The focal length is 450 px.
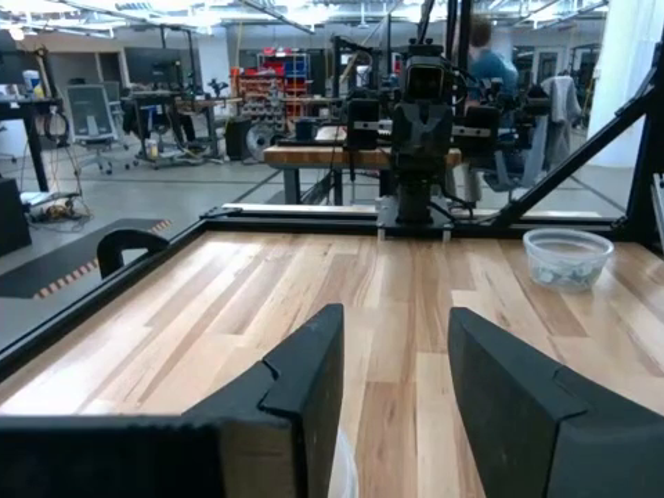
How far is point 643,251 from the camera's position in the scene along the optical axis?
0.66 meters

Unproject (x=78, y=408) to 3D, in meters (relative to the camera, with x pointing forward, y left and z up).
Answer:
(0.384, 0.211, -0.134)

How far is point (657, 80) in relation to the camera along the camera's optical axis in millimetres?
612

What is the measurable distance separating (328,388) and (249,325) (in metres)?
0.43

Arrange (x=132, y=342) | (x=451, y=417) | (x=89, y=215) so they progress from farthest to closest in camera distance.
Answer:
(x=89, y=215)
(x=132, y=342)
(x=451, y=417)

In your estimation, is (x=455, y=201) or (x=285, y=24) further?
(x=285, y=24)

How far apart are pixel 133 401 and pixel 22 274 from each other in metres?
2.68

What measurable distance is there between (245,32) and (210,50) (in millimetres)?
402

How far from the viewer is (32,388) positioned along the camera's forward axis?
411 mm

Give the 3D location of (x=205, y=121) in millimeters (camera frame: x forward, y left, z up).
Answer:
(4850, 1331, 1356)

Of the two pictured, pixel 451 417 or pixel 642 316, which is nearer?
pixel 451 417

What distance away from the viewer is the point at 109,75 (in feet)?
15.54

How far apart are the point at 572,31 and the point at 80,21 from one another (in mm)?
4644

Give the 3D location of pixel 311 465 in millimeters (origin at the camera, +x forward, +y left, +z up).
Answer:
(69, 3, -34)

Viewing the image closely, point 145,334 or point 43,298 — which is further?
point 43,298

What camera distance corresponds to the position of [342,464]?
1.026ft

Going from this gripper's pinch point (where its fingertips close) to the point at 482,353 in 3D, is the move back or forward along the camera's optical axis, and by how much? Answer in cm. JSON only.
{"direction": "back", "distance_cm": 2.7}

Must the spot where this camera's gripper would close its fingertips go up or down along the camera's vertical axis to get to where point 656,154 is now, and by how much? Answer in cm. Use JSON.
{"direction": "up", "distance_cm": 16.4}

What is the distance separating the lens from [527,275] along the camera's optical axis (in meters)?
0.59

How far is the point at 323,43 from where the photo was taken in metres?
4.42

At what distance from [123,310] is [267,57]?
4.14 metres

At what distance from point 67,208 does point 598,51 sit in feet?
15.34

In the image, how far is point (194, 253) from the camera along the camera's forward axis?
2.325ft

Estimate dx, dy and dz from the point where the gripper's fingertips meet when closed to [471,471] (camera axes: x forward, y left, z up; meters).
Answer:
(0.189, -0.078, -0.132)

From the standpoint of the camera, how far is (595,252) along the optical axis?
0.57m

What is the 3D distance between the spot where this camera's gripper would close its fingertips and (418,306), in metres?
0.42

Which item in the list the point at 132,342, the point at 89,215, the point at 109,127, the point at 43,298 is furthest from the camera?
the point at 109,127
